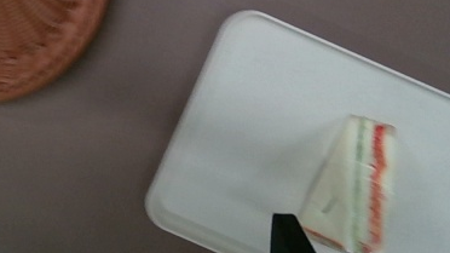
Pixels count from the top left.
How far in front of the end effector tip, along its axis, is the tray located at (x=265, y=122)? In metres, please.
Around 0.337 metres to go.
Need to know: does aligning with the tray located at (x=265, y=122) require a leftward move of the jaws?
no
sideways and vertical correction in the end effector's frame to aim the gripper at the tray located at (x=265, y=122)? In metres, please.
Shift 0.115 metres to the right and 0.063 metres down.
